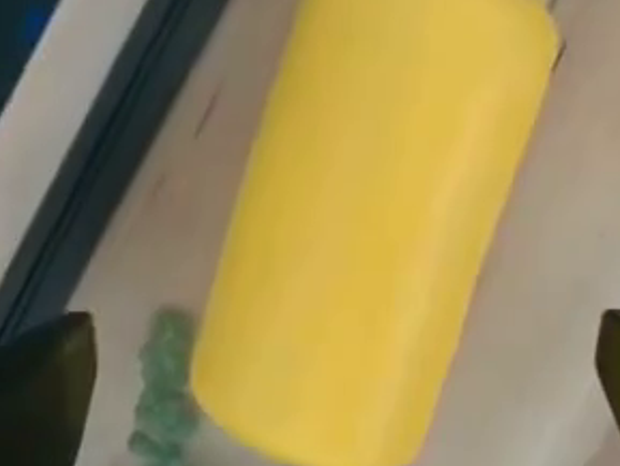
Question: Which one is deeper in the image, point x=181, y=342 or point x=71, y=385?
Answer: point x=181, y=342

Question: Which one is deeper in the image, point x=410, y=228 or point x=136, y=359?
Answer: point x=136, y=359

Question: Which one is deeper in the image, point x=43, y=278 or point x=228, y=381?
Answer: point x=43, y=278

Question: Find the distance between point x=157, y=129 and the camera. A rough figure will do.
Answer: 223 mm

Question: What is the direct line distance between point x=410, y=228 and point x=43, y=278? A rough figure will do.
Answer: 115 mm

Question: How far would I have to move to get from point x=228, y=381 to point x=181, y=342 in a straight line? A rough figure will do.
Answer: 57 mm

